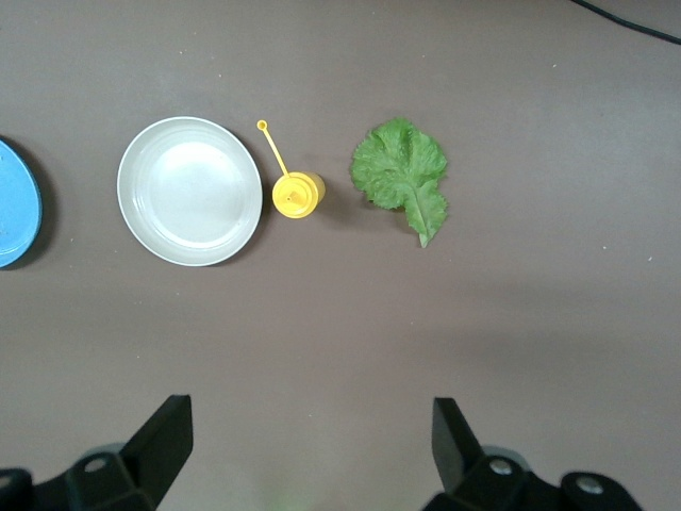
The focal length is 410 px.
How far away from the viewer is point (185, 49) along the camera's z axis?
53.5 cm

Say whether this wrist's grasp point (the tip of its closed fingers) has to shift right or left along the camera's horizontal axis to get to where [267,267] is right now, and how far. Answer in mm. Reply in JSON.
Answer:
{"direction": "left", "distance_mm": 97}

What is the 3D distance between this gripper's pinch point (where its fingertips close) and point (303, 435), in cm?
52.3

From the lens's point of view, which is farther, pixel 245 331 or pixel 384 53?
pixel 245 331

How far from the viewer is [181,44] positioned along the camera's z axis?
534 millimetres

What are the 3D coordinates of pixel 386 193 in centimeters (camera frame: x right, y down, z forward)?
(5.7, -8.3, 53.8)

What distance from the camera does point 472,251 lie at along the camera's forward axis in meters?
0.57

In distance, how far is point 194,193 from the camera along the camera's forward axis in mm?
565

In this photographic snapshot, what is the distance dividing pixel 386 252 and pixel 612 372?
14.71 inches

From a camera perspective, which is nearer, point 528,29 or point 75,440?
point 528,29

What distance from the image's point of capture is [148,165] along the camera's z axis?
1.820 feet

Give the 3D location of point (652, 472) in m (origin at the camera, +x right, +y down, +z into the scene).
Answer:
(0.470, 0.327, 0.621)

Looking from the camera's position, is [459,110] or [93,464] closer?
[93,464]

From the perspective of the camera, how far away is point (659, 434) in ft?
2.00

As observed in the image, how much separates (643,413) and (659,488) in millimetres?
129

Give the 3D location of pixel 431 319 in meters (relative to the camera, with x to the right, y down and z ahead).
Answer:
(0.126, 0.090, 0.590)

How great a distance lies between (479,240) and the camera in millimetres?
565

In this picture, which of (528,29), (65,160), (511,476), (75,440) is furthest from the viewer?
(75,440)

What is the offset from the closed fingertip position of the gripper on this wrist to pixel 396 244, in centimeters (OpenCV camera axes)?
(8.4, -7.7, 40.8)

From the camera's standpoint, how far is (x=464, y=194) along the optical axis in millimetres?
554

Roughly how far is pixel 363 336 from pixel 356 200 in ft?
0.65

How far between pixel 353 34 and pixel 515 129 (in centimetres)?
24.2

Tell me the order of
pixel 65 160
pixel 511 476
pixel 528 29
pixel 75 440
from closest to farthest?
pixel 511 476 → pixel 528 29 → pixel 65 160 → pixel 75 440

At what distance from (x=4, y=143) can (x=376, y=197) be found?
52.2cm

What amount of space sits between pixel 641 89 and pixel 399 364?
1.583 ft

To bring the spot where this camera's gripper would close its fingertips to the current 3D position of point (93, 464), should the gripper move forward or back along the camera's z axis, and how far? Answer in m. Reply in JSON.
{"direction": "back", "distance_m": 0.058}

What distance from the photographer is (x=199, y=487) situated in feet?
2.18
